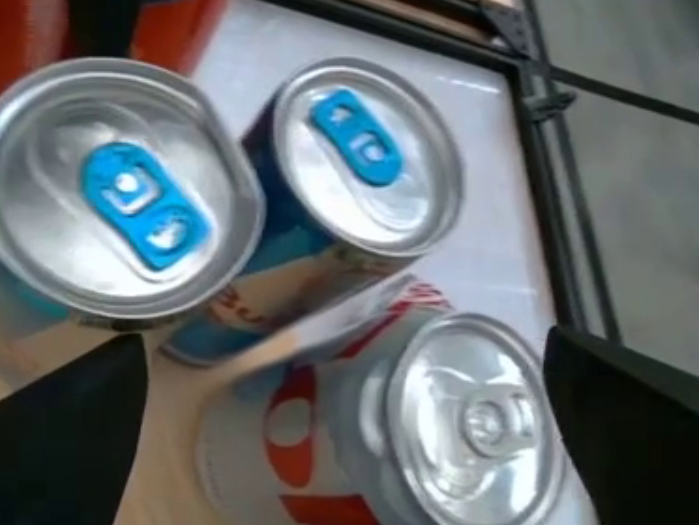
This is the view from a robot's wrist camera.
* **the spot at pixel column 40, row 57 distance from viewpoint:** 194 mm.
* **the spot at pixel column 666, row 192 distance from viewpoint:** 2433 mm.
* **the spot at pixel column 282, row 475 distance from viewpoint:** 162 mm.
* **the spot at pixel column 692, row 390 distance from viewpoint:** 89 mm.
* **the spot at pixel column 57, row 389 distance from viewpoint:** 75 mm.
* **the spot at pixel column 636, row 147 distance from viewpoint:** 2441 mm.
